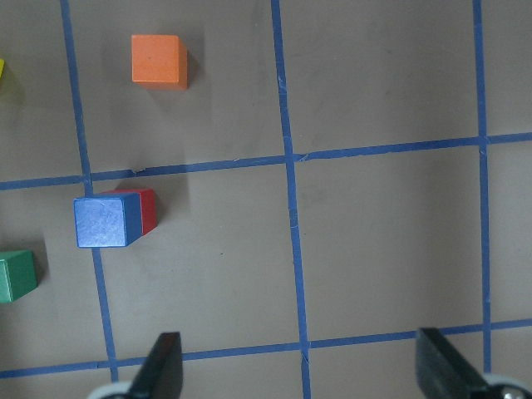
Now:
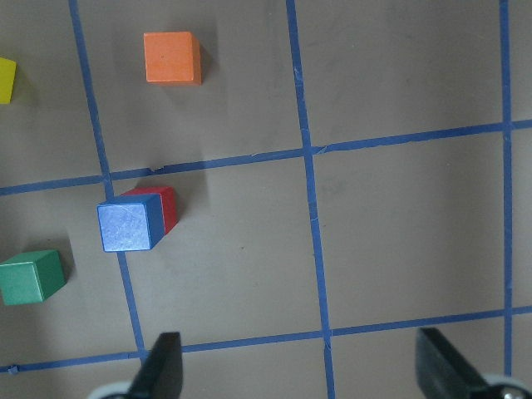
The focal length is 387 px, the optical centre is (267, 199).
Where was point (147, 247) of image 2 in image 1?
[122, 243]
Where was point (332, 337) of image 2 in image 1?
[309, 350]
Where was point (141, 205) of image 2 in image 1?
[119, 200]
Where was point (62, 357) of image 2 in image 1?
[29, 365]
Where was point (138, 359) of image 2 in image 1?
[108, 369]
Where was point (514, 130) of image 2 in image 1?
[489, 144]
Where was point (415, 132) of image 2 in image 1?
[394, 143]
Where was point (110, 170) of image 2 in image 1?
[91, 171]
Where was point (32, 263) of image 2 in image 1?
[3, 262]
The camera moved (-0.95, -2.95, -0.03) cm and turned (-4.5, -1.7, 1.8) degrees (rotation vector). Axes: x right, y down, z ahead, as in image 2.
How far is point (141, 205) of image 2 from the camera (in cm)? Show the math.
Match in image 1: (119, 200)
Lens distortion: small
With the camera's turn undone = (119, 200) rotated by (4.5, 1.7, -1.8) degrees = (131, 174)
Parallax in y = 174 - 205 = -31 px
Pixels from centre = 174 - 199 = -25 px
Depth = (focal length · move down - pixels from centre · move ahead) / parallax = (387 · (-2.95) - (-25) · (-0.03)) / (-31) = (-1141.65 - 0.75) / (-31) = -1142.4 / (-31) = 36.9 cm
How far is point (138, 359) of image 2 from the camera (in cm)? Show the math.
Match in image 1: (108, 369)
Lens distortion: small
With the camera's turn undone = (108, 369) rotated by (4.5, 1.7, -1.8) degrees = (131, 337)
Parallax in y = 337 - 359 = -22 px
Pixels from centre = 337 - 199 = 138 px
Depth = (focal length · move down - pixels from centre · move ahead) / parallax = (387 · (-2.95) - 138 · (-0.03)) / (-22) = (-1141.65 - (-4.14)) / (-22) = -1137.51 / (-22) = 51.7 cm
